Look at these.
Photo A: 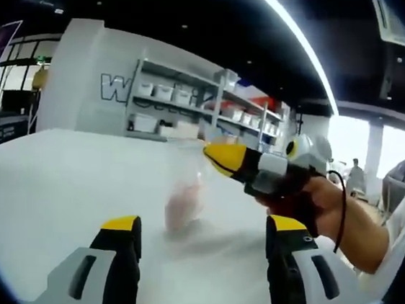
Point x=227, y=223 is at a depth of 0.23 metres.
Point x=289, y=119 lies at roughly 4.54 metres from the camera.
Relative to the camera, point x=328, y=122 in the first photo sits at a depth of 3.46 metres.
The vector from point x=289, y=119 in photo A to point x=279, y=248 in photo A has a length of 5.48 metres.
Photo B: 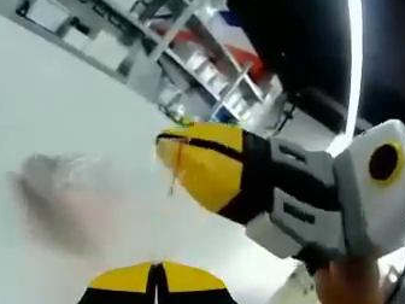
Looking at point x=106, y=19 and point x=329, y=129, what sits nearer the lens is point x=106, y=19.
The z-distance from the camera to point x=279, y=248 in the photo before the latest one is 0.06 metres.
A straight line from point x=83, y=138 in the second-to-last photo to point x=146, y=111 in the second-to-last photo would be 2.26 metres long.
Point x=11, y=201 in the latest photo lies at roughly 0.12 metres from the camera.
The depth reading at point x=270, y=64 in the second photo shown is 4.83 metres.
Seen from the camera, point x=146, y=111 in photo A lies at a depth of 2.74 metres.
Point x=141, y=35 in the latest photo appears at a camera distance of 2.86 metres.
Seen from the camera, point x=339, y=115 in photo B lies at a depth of 4.56 metres.
